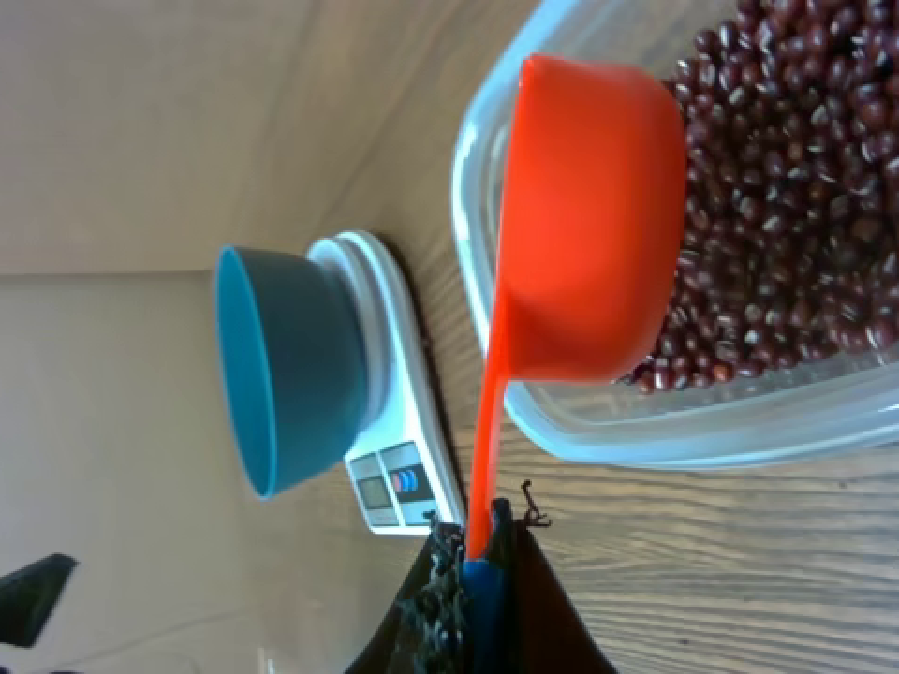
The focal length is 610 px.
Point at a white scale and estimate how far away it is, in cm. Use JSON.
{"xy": [397, 457], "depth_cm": 40.6}
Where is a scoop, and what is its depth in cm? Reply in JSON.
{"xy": [598, 150], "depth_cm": 9.6}
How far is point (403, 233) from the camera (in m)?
0.409
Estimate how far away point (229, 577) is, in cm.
106.5
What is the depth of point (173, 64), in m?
0.558
